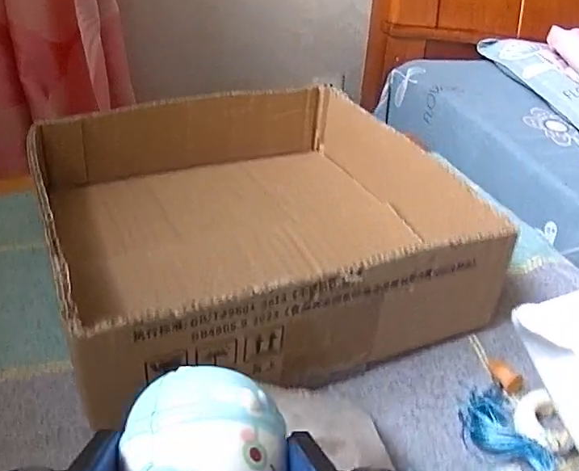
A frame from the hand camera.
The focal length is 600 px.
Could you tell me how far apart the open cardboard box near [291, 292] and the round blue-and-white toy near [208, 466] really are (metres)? 0.16 m
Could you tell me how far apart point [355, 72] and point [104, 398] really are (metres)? 1.33 m
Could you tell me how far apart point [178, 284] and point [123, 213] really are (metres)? 0.10 m
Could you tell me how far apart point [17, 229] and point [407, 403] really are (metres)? 0.30 m
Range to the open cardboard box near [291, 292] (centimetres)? 27 cm
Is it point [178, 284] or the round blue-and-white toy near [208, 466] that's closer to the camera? The round blue-and-white toy near [208, 466]
